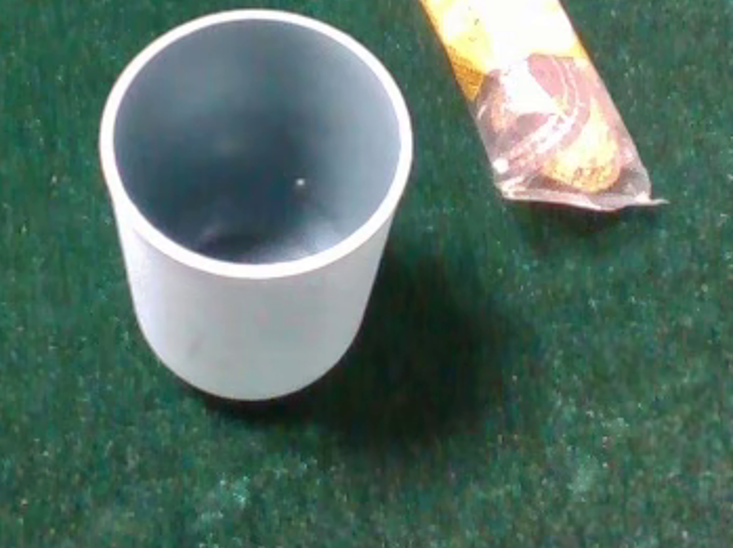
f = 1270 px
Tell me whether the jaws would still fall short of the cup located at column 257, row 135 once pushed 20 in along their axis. No
